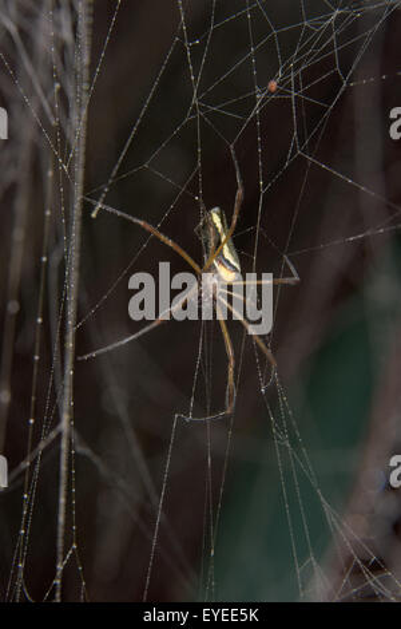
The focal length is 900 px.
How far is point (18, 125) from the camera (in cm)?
16.1
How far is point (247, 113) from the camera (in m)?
0.171
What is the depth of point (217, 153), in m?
0.178
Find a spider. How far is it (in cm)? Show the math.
Location: (219, 275)
Endpoints: (217, 416), (230, 146)
Span in the image = √((230 − 217)² + (416 − 146)²) = 270 px
True span ≈ 4.8 cm
Distance = focal length × true span ÷ span in the image = 900 × 4.8 ÷ 270 = 16.0 cm
